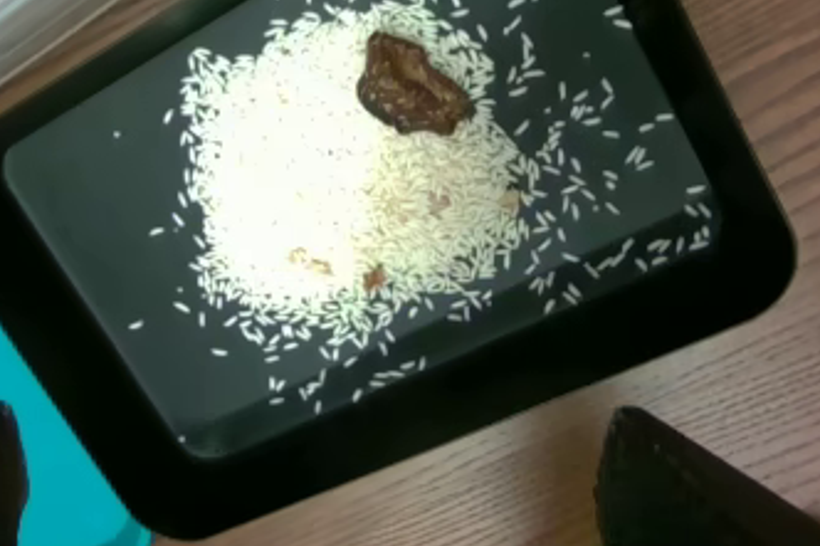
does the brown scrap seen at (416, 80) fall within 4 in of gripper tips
No
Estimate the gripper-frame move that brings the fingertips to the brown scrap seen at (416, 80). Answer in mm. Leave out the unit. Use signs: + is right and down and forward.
37, 22, 197
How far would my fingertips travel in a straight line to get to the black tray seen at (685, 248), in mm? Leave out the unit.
251
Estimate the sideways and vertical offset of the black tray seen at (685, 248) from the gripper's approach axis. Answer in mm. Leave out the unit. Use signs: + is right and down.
142, 86
